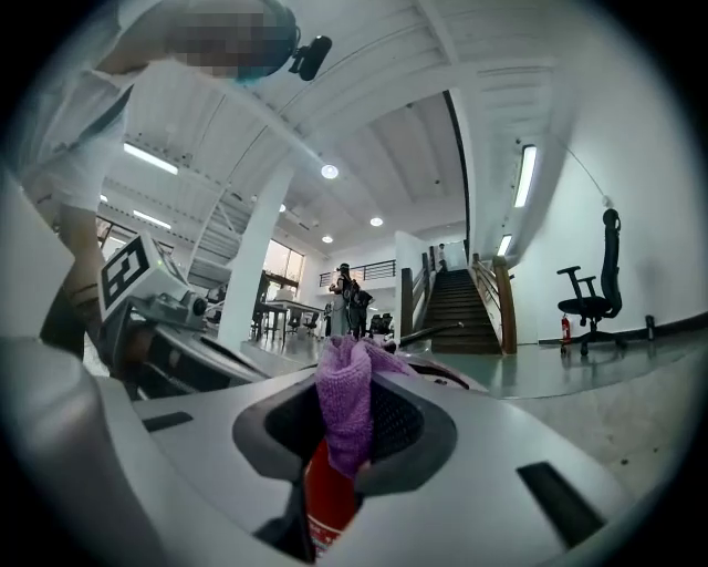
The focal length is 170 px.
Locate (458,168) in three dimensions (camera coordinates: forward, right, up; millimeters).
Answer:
(4336, 3588, 3955)

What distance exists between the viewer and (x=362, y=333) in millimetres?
4226

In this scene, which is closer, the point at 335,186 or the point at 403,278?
the point at 403,278

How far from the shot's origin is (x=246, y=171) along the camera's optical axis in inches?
86.89

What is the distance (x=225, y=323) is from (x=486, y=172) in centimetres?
361.1

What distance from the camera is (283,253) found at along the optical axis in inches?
318.07

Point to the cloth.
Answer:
[345,406]

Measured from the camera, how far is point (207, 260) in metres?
1.342

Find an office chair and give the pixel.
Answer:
[586, 294]

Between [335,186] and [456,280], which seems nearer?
[456,280]

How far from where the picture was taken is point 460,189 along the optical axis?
16.783 ft

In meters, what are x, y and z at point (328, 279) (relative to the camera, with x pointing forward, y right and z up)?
(8.753, -1.246, 0.377)

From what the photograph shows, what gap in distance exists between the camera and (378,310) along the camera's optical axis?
772.0cm

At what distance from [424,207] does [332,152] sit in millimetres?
4275

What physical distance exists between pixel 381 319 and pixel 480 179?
16.150 ft

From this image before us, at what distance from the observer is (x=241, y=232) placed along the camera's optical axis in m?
2.242

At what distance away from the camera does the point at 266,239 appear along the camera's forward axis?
1.668 metres

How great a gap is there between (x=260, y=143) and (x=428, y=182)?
5581 mm

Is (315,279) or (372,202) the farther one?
(315,279)
